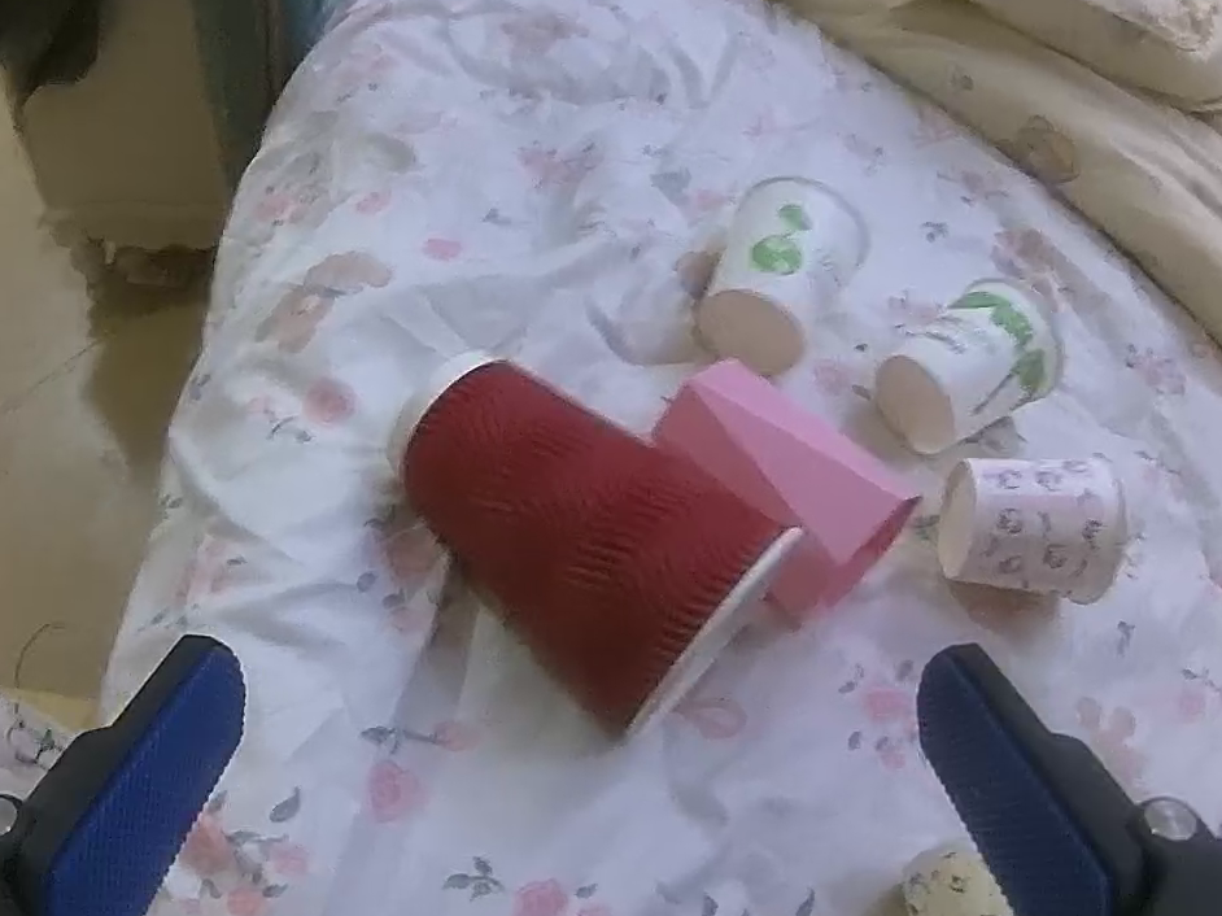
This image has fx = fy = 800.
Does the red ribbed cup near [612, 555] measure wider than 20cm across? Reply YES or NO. NO
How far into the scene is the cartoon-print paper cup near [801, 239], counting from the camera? About 35.6cm from the camera.
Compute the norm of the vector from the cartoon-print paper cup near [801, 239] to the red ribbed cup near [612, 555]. Roughly 20.1cm.
